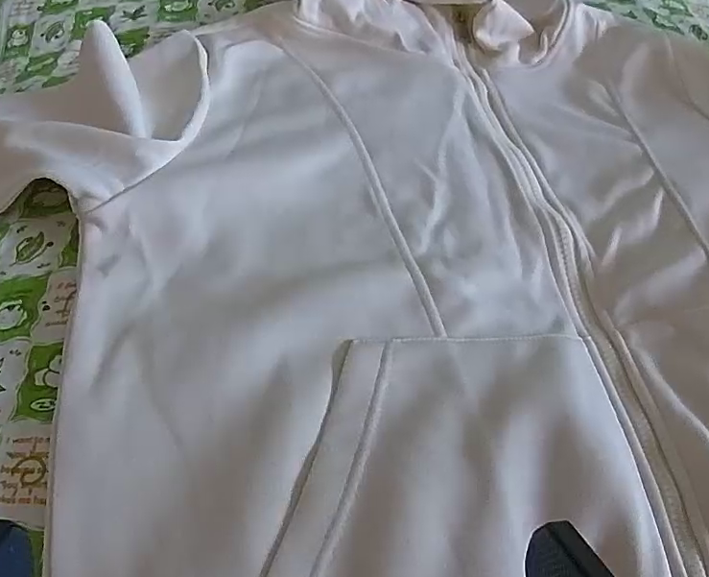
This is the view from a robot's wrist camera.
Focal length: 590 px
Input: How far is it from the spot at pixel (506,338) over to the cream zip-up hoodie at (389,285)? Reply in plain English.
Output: The spot at pixel (506,338) and the cream zip-up hoodie at (389,285) sit about 6cm from each other.
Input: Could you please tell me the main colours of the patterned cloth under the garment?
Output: The patterned cloth is mainly green and white.
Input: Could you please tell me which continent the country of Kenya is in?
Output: Kenya is in Africa.
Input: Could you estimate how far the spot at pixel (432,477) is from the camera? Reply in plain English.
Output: The spot at pixel (432,477) is at a depth of 23cm.
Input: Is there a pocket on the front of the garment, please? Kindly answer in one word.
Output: Yes
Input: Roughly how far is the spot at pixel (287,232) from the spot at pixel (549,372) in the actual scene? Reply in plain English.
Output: The spot at pixel (287,232) and the spot at pixel (549,372) sit about 15cm from each other.
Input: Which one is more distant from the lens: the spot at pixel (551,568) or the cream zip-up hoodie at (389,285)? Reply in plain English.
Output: Between the spot at pixel (551,568) and the cream zip-up hoodie at (389,285), the greater distance from the camera belongs to the cream zip-up hoodie at (389,285).
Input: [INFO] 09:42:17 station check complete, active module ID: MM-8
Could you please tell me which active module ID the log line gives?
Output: Module ID MM-8
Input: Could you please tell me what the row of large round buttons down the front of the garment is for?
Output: The garment doesn't have a row of large round buttons down its front; it has a zip there instead.
